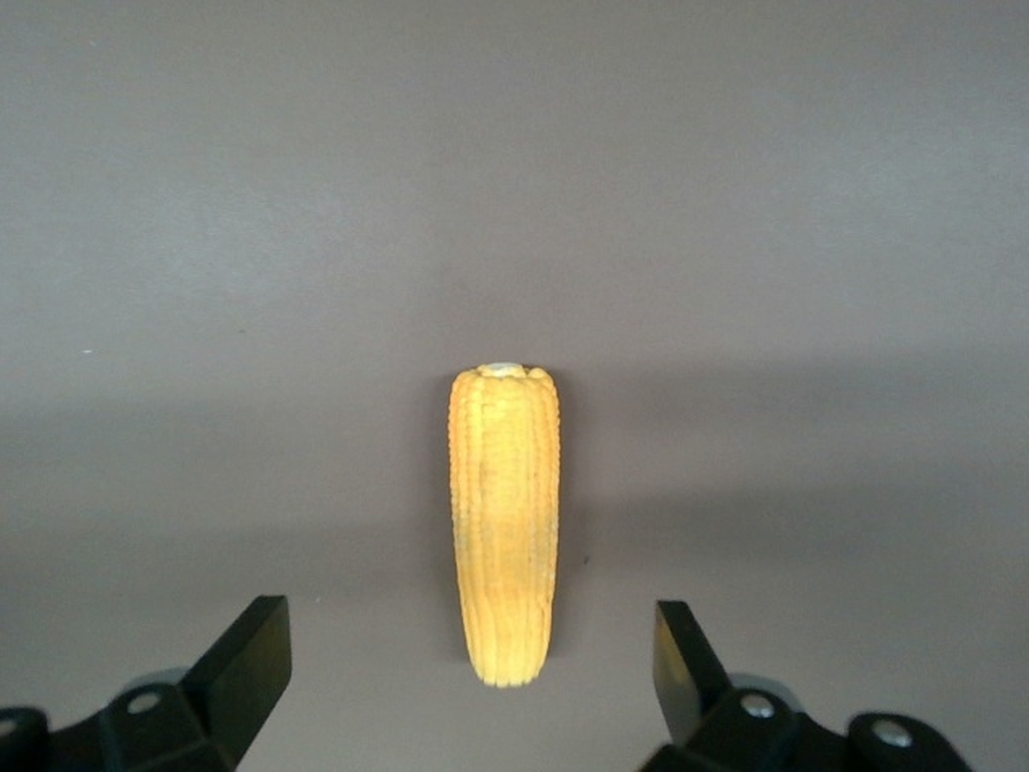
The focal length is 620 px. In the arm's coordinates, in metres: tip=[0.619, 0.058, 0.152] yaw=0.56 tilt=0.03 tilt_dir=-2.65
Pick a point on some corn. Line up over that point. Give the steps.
Corn: at (505, 443)
Spot straight below the gripper: (500, 495)
Error right in the image ~ 0.003 m
Error up in the image ~ 0.023 m
Image right, in the arm's axes = (cos(yaw), sin(yaw)) = (cos(0.56), sin(0.56)) = (0.847, 0.531)
Image up, in the arm's axes = (-sin(yaw), cos(yaw)) = (-0.531, 0.847)
Move = error right * image right + error up * image up = 0.003 * (0.847, 0.531) + 0.023 * (-0.531, 0.847) = (-0.010, 0.021) m
New position = tip + move = (0.619, 0.058) + (-0.010, 0.021) = (0.609, 0.079) m
Distance to move = sqrt((-0.010)**2 + 0.021**2) = 0.023 m
Lined up already (within 0.02 m)? 0.023 >= 0.02, so no
